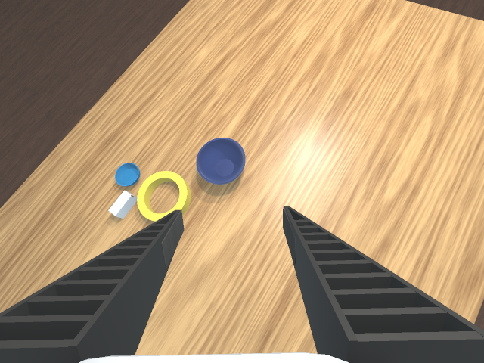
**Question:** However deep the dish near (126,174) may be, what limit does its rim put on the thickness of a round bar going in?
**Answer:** 0.051 m

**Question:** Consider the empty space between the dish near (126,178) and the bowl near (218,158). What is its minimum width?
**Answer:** 0.138 m

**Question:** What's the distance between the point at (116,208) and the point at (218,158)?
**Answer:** 0.232 m

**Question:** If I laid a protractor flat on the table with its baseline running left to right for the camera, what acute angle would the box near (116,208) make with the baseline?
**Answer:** 56 deg

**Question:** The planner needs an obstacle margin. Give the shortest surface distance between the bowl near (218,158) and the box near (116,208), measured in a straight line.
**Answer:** 0.149 m

